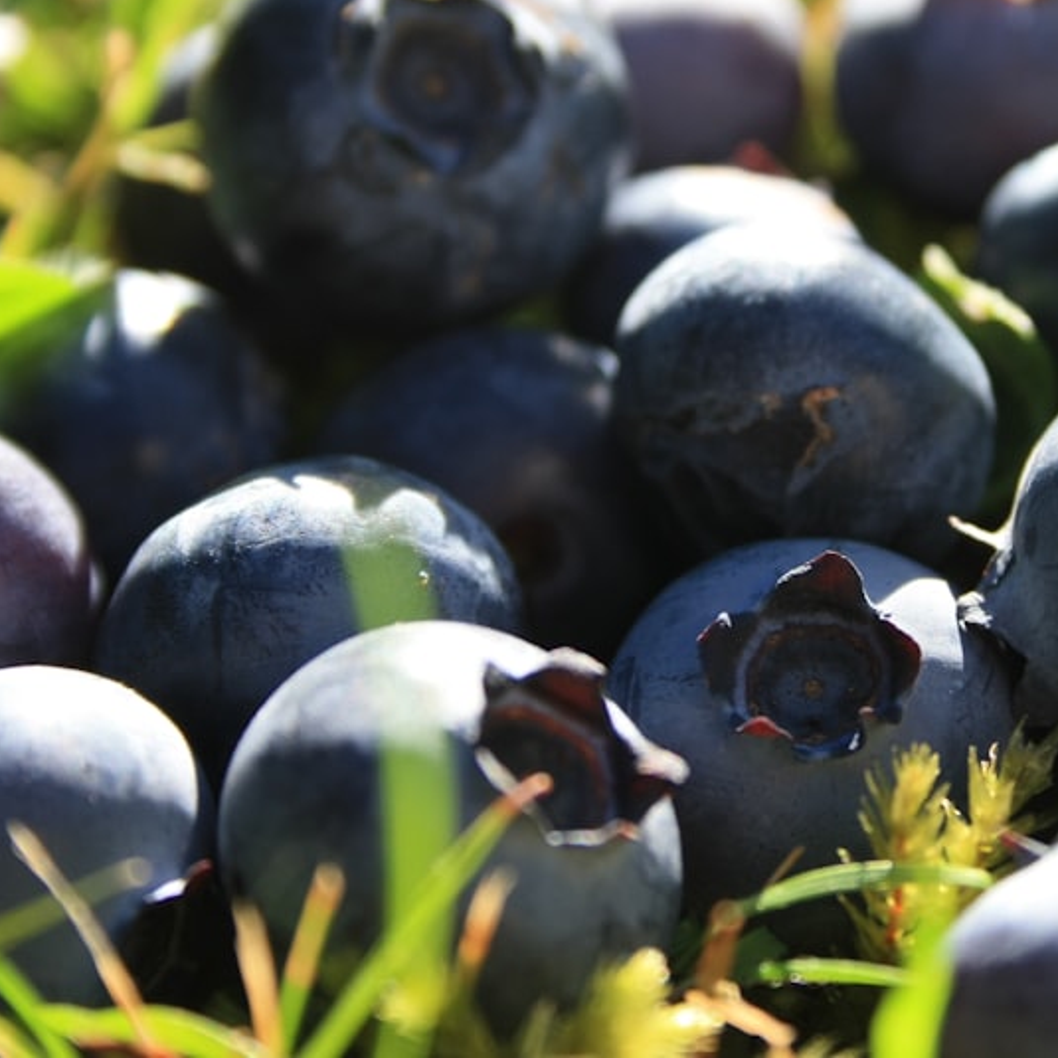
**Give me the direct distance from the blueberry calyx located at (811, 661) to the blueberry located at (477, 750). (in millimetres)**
14 mm.

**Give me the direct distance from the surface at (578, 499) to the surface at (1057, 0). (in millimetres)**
36 mm.

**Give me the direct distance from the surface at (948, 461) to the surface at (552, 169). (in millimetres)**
22 mm.

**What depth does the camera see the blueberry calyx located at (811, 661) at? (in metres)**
0.098 m.

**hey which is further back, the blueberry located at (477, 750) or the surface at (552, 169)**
The surface at (552, 169).

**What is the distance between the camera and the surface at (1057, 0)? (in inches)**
5.2 in.

